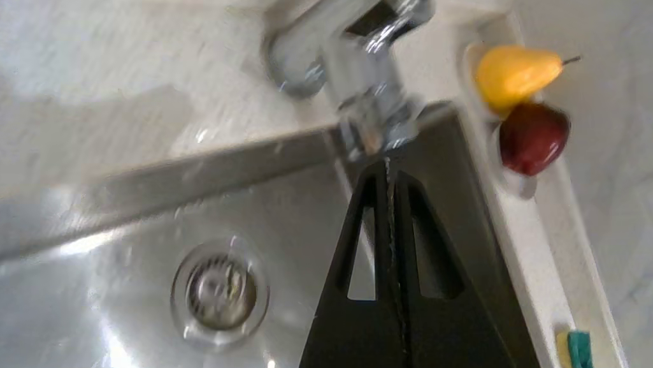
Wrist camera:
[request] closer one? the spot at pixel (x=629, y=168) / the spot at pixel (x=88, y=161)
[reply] spot at pixel (x=88, y=161)
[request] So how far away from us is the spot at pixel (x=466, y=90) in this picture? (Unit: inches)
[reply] 20.3
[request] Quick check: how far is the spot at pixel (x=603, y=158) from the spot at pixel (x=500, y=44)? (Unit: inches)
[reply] 8.0
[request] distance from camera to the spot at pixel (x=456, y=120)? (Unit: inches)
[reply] 20.4
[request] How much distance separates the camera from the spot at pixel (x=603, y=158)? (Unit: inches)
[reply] 20.2
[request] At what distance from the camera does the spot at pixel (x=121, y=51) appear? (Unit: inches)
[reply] 8.9
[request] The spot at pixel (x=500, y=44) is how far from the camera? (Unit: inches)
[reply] 22.0
